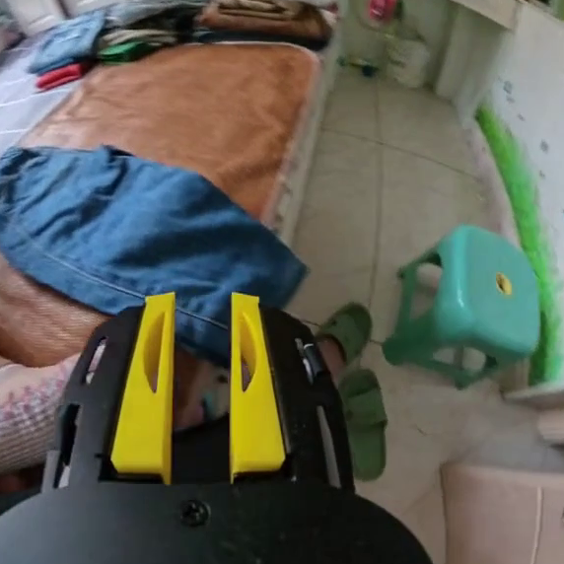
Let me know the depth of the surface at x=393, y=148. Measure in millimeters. Roughly 1249 mm from the viewpoint.
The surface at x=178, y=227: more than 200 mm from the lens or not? yes
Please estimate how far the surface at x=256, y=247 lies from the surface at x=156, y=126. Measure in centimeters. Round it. I get 34 cm.
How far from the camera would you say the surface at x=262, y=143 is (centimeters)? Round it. 42 cm from the camera.
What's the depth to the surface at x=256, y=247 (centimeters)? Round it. About 33 cm.
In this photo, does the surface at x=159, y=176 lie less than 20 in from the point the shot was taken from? yes
